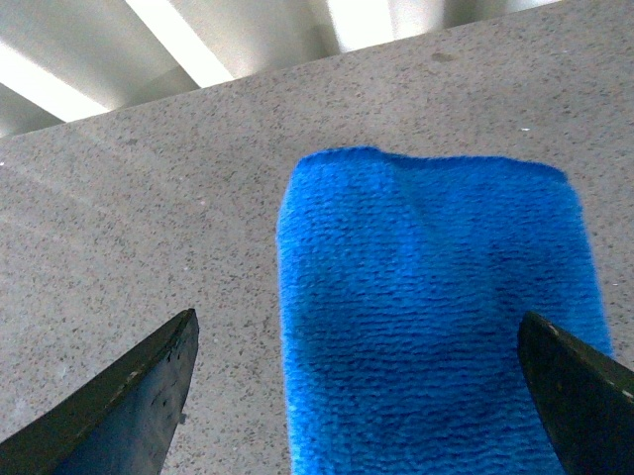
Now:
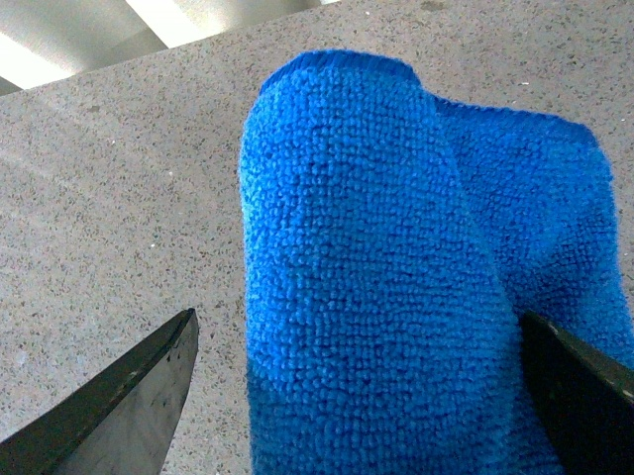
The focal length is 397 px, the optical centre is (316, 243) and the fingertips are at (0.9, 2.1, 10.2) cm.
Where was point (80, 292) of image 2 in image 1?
[118, 310]
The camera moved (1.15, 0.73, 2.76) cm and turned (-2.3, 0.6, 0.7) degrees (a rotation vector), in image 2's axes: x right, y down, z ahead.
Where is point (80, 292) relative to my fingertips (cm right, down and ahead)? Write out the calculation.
Same point in image 1: (118, 310)
Lens distortion: small
With the camera's turn undone = (118, 310) rotated by (2.3, -0.6, -0.7) degrees = (115, 296)
Shift in x = 115 - 80 = 35 px
Pixels from centre = 115 - 316 = -201 px
Depth = (focal length * move right - pixels from centre * move ahead) / shift = (397 * 1.15 - (-201) * 2.76) / 35 = (456.55 - (-554.76)) / 35 = 1011.31 / 35 = 28.9 cm
Right of the camera: about -17.4 cm
Down from the camera: about 3.6 cm
Offset = (right, down, depth) - fingertips = (-17.4, 3.6, 28.9) - (0.9, 2.1, 10.2) = (-18.3, 1.5, 18.7) cm
Between the fingers? no
